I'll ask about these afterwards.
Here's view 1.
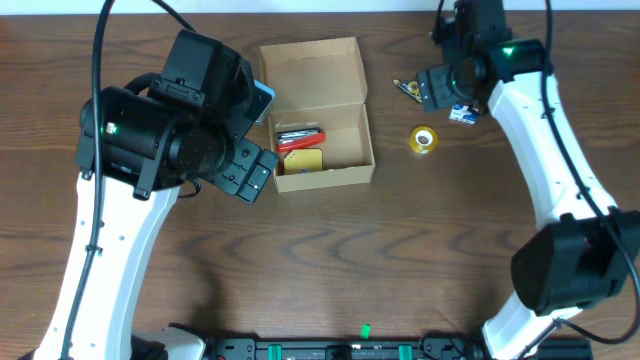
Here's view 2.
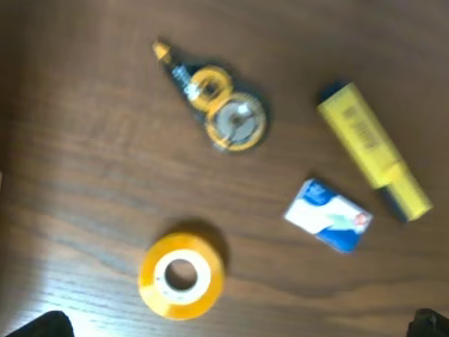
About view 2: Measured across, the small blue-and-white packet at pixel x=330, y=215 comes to 0.034 meters.
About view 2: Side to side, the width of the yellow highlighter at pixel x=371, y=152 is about 0.029 meters.
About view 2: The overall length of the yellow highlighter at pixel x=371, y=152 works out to 0.108 meters.
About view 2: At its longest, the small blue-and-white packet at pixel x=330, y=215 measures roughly 0.055 meters.
